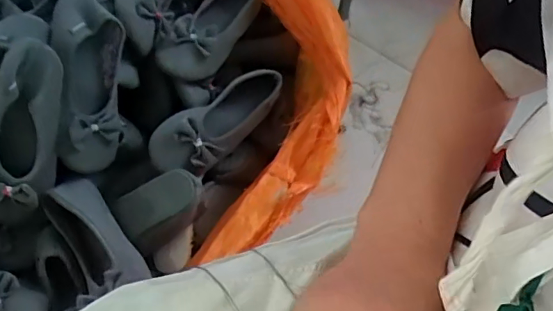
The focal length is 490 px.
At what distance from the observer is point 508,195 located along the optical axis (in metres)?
0.21

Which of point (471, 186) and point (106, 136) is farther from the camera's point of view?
point (106, 136)

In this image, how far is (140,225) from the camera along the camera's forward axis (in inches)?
26.23

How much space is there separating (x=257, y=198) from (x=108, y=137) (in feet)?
0.78

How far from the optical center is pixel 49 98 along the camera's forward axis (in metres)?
0.62

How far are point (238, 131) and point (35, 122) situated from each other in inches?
10.98

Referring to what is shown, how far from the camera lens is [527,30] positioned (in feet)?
1.00

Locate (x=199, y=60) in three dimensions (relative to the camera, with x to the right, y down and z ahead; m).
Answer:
(-0.120, -0.149, 0.763)

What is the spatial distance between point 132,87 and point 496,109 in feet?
1.83

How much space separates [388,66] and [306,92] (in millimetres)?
367

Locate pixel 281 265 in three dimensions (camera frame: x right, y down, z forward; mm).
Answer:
(4, 89, 392)

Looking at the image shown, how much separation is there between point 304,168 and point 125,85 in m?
0.31

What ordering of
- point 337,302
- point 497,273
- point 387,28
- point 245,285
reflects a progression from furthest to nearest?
point 387,28 > point 245,285 > point 337,302 > point 497,273

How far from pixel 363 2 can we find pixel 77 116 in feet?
2.60

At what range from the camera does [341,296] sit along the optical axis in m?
0.27

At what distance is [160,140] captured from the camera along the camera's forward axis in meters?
0.68

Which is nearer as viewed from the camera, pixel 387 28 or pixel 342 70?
pixel 342 70

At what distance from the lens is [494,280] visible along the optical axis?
24.3 cm

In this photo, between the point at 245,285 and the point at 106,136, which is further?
the point at 106,136

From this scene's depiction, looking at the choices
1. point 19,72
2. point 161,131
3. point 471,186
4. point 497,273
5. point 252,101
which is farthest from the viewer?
point 252,101

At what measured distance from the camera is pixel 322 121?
0.66 m

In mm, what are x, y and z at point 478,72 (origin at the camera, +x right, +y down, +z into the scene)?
(143, -59, 359)

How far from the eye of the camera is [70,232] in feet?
2.10
